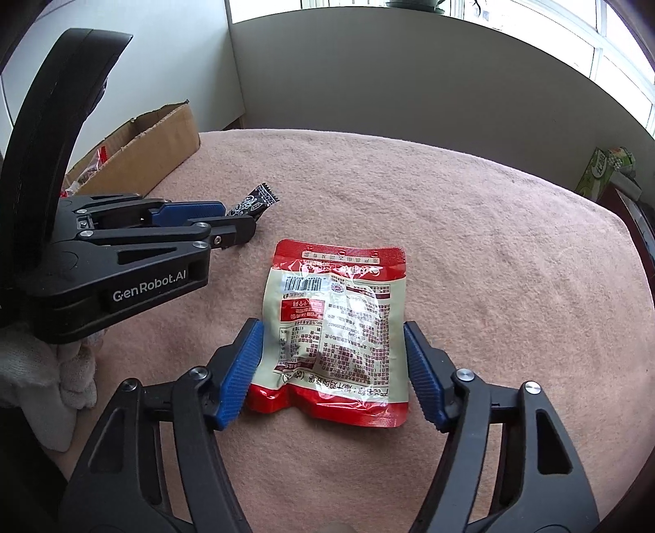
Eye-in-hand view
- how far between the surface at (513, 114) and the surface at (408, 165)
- About 0.552 meters apart.
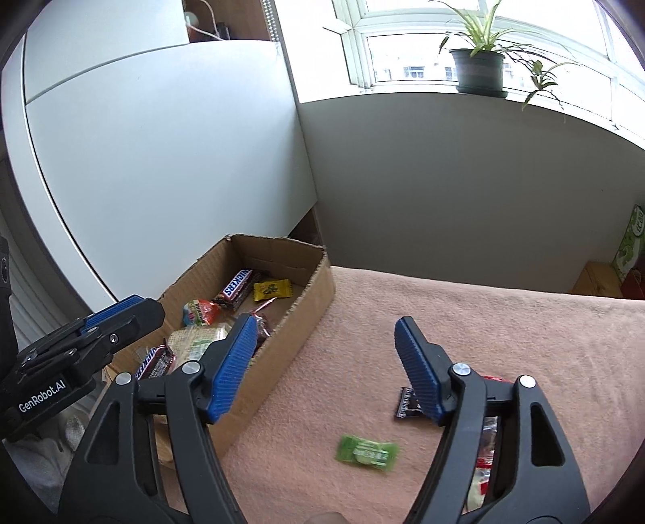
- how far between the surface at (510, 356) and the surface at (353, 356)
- About 0.158 meters apart.
